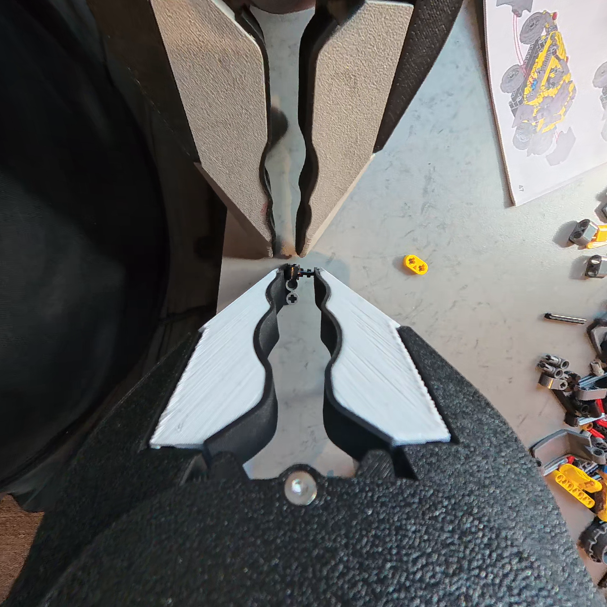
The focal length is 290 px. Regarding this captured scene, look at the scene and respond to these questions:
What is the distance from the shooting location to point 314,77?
0.279 ft

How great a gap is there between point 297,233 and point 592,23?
20.3 cm

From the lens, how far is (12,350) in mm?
126

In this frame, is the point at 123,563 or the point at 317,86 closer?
the point at 123,563

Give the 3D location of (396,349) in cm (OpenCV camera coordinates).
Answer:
(2.8, 1.4, 8.8)

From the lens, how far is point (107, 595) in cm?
4.0

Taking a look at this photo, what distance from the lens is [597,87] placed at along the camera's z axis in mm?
170

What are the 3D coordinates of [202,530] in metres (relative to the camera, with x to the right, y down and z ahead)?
(-0.016, 0.036, 0.046)

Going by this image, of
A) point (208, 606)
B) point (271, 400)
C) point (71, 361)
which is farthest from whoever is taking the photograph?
point (71, 361)

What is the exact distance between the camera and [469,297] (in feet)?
0.614

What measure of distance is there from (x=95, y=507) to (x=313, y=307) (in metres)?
0.130

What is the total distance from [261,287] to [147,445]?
2.72 inches

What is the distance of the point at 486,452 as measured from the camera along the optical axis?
0.062m

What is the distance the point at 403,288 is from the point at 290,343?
0.077 m

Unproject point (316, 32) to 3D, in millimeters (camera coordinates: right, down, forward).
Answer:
(4, -76, 81)

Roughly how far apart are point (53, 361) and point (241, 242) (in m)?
0.113

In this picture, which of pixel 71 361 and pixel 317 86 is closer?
pixel 317 86

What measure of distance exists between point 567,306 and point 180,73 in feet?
0.847

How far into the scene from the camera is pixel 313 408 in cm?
18.5

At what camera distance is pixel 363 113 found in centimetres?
9.5

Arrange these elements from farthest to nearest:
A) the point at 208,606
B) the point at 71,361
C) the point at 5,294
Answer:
the point at 71,361
the point at 5,294
the point at 208,606

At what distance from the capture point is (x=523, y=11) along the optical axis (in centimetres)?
15.0

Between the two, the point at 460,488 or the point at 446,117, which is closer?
the point at 460,488
